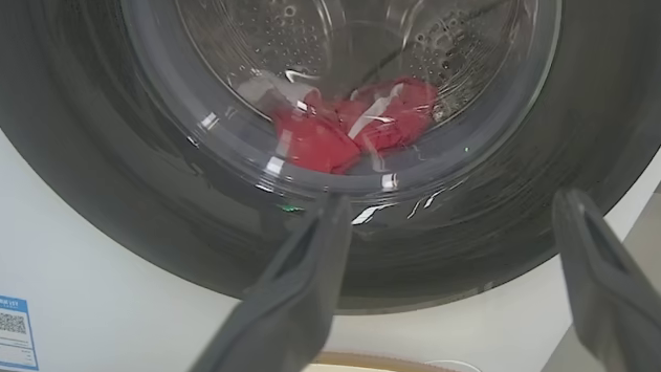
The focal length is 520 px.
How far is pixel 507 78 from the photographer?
1.256 feet

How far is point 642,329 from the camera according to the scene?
6.2cm

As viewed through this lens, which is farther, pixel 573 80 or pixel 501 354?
pixel 501 354

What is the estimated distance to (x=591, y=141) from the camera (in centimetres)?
33.9

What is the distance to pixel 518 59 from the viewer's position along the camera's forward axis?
36.9 cm

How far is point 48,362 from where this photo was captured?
578mm

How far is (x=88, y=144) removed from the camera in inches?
15.25

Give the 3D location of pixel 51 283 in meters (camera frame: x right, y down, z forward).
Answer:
(-0.235, 0.082, 0.512)

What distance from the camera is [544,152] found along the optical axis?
0.36 metres

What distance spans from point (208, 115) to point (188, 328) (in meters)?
0.22

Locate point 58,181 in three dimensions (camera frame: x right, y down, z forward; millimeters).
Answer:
(-185, -5, 403)

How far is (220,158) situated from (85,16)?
0.14 metres

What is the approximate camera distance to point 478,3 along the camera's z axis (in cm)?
38.5

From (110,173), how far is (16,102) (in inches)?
2.85

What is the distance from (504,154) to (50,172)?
1.063 feet

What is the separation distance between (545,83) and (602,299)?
31.2 cm

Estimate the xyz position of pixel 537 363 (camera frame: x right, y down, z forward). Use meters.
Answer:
(0.223, 0.195, 0.540)

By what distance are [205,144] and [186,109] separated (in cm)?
3.0

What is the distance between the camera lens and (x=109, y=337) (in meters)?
0.55

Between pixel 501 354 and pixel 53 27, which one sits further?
pixel 501 354
